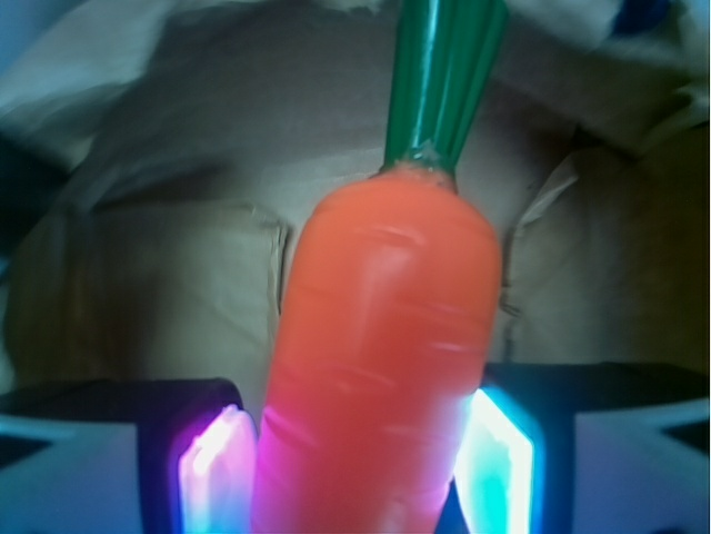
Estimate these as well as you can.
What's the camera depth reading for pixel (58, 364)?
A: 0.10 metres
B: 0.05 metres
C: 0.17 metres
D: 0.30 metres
C: 0.17 metres
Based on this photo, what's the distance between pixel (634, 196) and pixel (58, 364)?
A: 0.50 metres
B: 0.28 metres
B: 0.28 metres
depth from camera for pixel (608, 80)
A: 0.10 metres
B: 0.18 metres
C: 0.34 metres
A: 0.10 metres
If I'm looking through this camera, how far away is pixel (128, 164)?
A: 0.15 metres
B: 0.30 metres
A: 0.15 metres
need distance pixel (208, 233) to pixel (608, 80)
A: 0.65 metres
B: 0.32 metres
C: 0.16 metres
C: 0.16 metres
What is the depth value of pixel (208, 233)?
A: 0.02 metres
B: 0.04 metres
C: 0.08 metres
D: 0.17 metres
D: 0.17 metres
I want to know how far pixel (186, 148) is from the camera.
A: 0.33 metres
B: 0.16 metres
B: 0.16 metres
